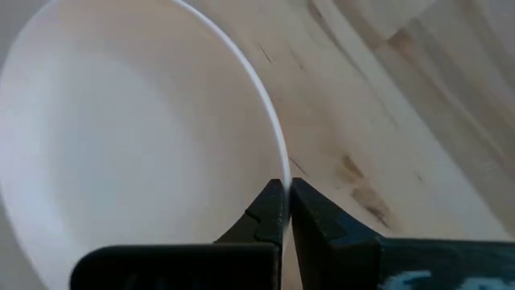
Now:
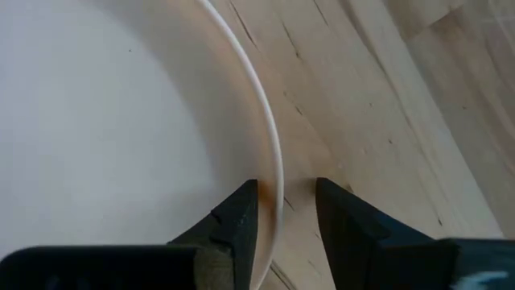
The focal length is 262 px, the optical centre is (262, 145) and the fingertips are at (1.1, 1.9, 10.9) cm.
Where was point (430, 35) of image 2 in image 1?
[388, 47]
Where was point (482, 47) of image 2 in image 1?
[424, 51]
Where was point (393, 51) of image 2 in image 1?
[365, 59]
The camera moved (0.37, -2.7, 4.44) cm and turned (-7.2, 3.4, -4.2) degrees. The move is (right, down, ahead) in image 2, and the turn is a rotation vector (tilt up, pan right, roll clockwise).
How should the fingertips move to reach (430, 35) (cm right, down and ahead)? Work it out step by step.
Match in image 1: (388, 47)
Lens distortion: small
Corrected for the turn = (388, 47) rotated by (7.2, -3.4, 4.2) degrees = (384, 20)
Disparity in x = 384 − 430 = -46 px
Pixels from centre = 384 − 262 = 122 px
Depth = (focal length × move right − pixels from centre × move ahead) / disparity = (262 × 0.37 − 122 × 4.44) / (-46) = (96.94 − 541.68) / (-46) = -444.74 / (-46) = 9.7 cm
Right of the camera = (x − centre x) × depth / focal length = (430 − 262) × 9.7 / 262 = 6.2 cm
Down from the camera = (y − centre y) × depth / focal length = (35 − 145) × 9.7 / 262 = -4.1 cm
Offset = (right, down, depth) − fingertips = (6.2, -4.1, 9.7) − (1.1, 1.9, 10.9) = (5.1, -6.0, -1.2) cm
Would closing now pinch that exact spot? no
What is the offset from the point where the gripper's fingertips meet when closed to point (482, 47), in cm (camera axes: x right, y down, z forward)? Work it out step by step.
Match in image 1: (424, 51)
Lens distortion: small
Corrected for the turn = (424, 51) rotated by (7.2, -3.4, 4.2) degrees = (418, 28)
Disparity in x = 418 − 482 = -64 px
Pixels from centre = 418 − 262 = 156 px
Depth = (focal length × move right − pixels from centre × move ahead) / disparity = (262 × 0.37 − 156 × 4.44) / (-64) = (96.94 − 692.64) / (-64) = -595.7 / (-64) = 9.3 cm
Right of the camera = (x − centre x) × depth / focal length = (482 − 262) × 9.3 / 262 = 7.8 cm
Down from the camera = (y − centre y) × depth / focal length = (47 − 145) × 9.3 / 262 = -3.5 cm
Offset = (right, down, depth) − fingertips = (7.8, -3.5, 9.3) − (1.1, 1.9, 10.9) = (6.7, -5.4, -1.6) cm
Would closing now pinch that exact spot? no
